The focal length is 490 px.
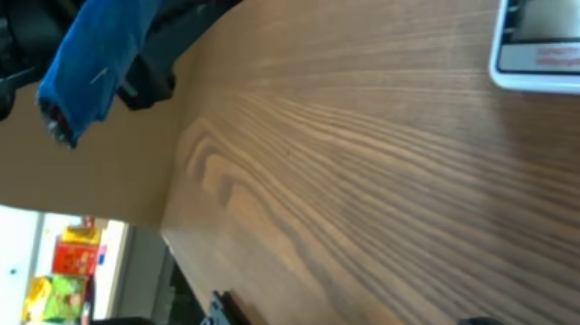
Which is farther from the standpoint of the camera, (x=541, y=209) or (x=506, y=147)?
(x=506, y=147)

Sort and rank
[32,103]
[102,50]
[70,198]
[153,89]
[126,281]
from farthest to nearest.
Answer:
1. [126,281]
2. [70,198]
3. [32,103]
4. [153,89]
5. [102,50]

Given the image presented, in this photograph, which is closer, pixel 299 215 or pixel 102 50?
pixel 102 50

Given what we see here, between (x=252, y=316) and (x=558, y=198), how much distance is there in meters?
0.35

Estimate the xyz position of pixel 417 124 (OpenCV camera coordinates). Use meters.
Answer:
(0.081, -0.025, 0.332)

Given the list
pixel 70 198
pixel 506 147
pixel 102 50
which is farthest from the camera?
pixel 70 198

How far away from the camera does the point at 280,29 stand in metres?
0.56

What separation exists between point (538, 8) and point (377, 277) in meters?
0.19

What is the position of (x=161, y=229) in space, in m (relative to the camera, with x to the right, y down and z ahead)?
(-0.249, 0.128, 0.923)

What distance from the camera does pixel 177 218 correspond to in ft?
2.73

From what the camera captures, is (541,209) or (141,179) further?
(141,179)

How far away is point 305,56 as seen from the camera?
1.613 feet

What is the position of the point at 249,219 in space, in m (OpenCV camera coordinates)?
(-0.047, 0.064, 0.553)

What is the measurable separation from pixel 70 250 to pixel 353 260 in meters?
2.19

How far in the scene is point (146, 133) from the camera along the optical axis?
2.911 feet

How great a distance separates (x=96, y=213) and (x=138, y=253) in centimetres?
140.3

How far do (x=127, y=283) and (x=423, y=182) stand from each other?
2.15 m

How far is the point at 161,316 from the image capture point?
92.99 inches

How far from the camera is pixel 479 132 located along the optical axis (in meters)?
0.29

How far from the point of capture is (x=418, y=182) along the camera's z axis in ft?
1.06

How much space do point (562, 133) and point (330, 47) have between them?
0.799 feet

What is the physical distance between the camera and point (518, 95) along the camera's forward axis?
0.881 ft

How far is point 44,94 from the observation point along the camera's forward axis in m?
0.11
